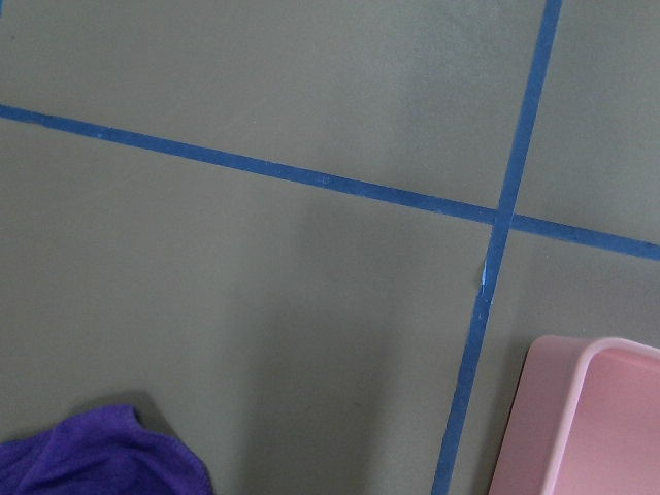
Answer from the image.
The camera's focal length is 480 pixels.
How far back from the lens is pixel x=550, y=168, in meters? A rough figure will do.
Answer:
Around 0.30 meters.
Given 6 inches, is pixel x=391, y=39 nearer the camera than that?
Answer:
No.
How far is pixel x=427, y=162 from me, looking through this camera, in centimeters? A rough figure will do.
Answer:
Around 32 centimeters.
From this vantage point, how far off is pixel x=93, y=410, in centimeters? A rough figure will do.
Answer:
Around 32 centimeters.
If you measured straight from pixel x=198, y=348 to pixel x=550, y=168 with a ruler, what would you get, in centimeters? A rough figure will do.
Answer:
Around 26 centimeters.
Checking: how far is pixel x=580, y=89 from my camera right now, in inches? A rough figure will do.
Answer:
Around 12 inches.
